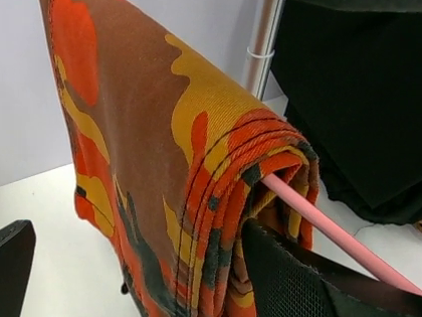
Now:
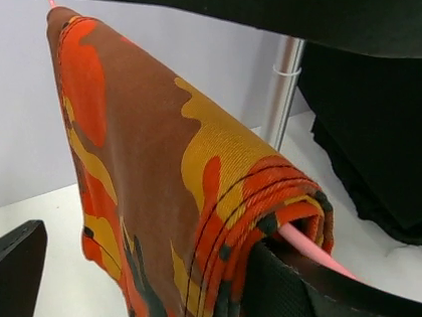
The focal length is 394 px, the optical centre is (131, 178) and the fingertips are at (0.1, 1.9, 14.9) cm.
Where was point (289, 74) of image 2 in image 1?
[263, 57]
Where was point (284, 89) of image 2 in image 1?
[258, 72]
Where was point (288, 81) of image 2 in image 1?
[262, 63]
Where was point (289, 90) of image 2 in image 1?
[263, 73]
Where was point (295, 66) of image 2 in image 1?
[269, 49]
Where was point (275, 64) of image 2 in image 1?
[249, 47]
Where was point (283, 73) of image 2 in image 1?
[257, 56]
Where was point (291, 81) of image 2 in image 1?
[265, 63]
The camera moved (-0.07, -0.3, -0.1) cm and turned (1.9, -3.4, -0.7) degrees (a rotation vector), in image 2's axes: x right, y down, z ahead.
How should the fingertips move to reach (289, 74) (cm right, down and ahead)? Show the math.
In image 1: (263, 57)
Lens distortion: small
Without the rotation = (263, 57) rotated by (-1.9, 3.4, 0.7) degrees = (290, 70)
Shift in y = 70 - 74 = -4 px, too small to triangulate
Estimated depth ≈ 33.9 cm
Right of the camera = (x - centre x) × depth / focal length = (289 - 131) × 33.9 / 394 = 13.6 cm
Down from the camera = (y - centre y) × depth / focal length = (74 - 178) × 33.9 / 394 = -8.9 cm
From the fingertips = (right, down, depth) - fingertips = (13.6, -8.9, 33.9) - (0.1, 1.9, 14.9) = (13.5, -10.8, 19.0) cm
Would closing now pinch that exact spot? no
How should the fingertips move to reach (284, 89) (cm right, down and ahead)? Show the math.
In image 1: (258, 72)
Lens distortion: small
Without the rotation = (258, 72) rotated by (-1.9, 3.4, 0.7) degrees = (284, 86)
Shift in y = 86 - 89 = -3 px, too small to triangulate
Estimated depth ≈ 35.0 cm
Right of the camera = (x - centre x) × depth / focal length = (284 - 131) × 35.0 / 394 = 13.6 cm
Down from the camera = (y - centre y) × depth / focal length = (89 - 178) × 35.0 / 394 = -7.9 cm
From the fingertips = (right, down, depth) - fingertips = (13.6, -7.9, 35.0) - (0.1, 1.9, 14.9) = (13.5, -9.8, 20.1) cm
Would closing now pinch that exact spot? no
